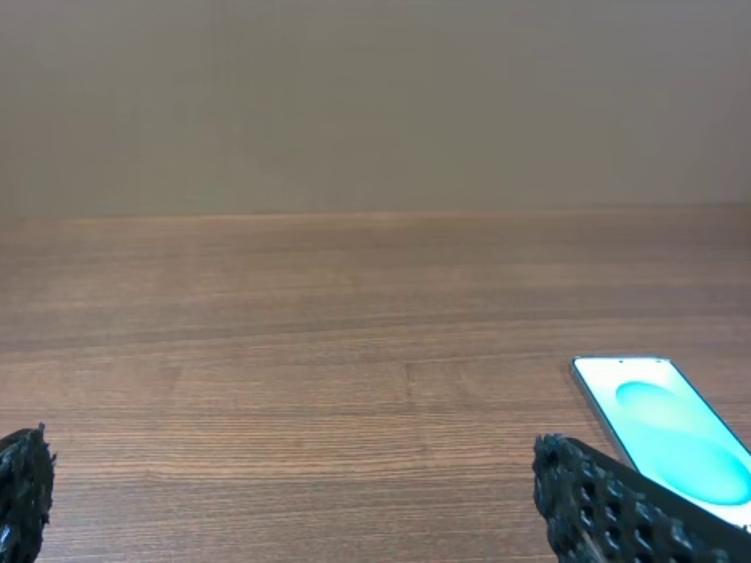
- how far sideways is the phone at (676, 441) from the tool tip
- Right 22.0 cm
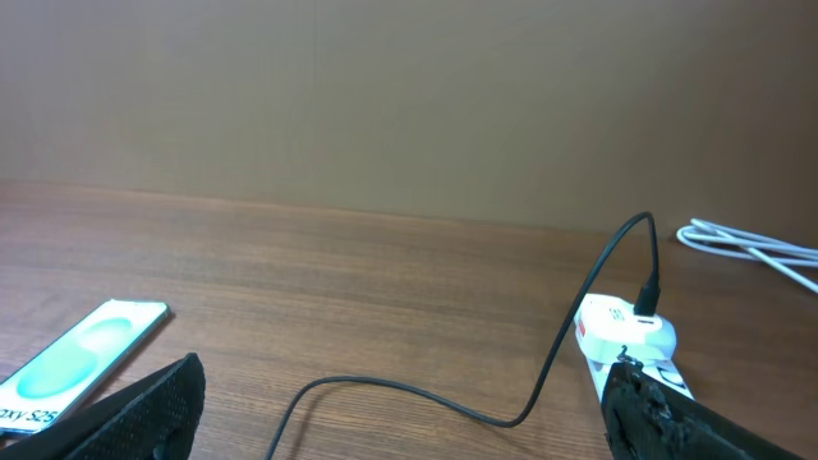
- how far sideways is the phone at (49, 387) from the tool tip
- Left 26.7 cm
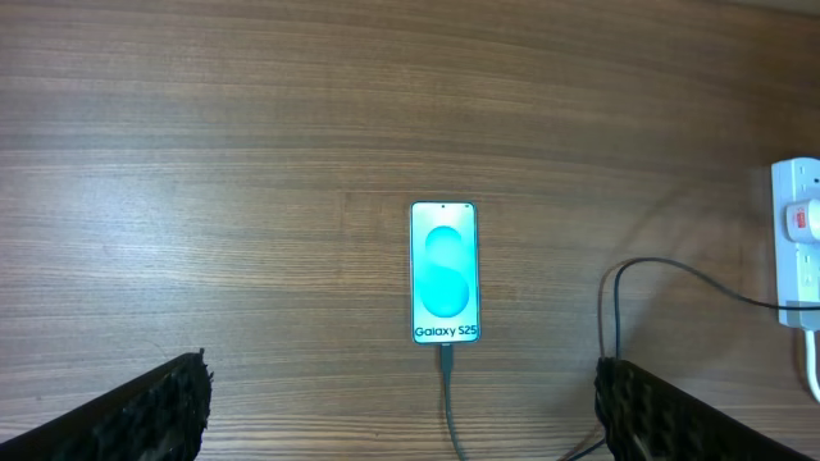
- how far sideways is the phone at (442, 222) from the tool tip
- Right 3.3 cm
